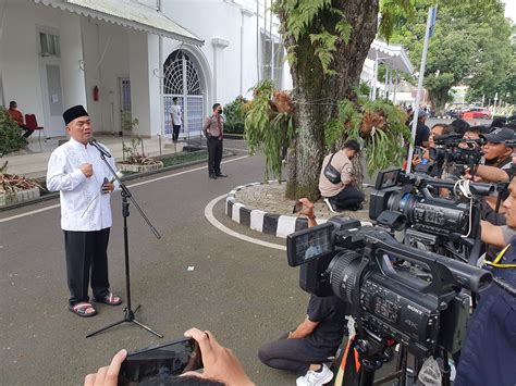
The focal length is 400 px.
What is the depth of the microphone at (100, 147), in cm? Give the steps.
Edges: (91, 139), (109, 157)
True span across the view ≈ 21.2 cm
Span in pixels = sqrt((109 - 91)^2 + (157 - 139)^2) = 25 px
Distance = focal length * true span / span in pixels = 400 * 21.2 / 25 = 339.2 cm
